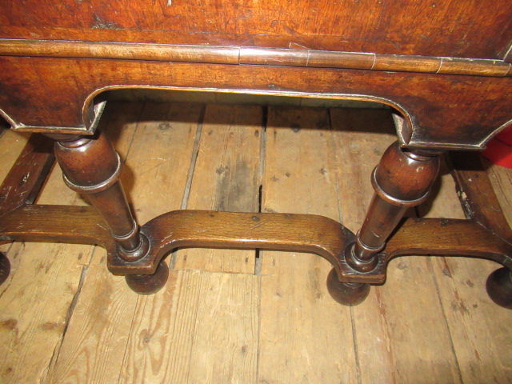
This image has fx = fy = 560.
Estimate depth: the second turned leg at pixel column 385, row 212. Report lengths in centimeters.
102.0 centimeters
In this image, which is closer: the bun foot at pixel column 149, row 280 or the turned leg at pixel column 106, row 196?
the turned leg
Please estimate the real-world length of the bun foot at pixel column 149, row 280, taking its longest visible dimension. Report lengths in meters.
0.094 meters
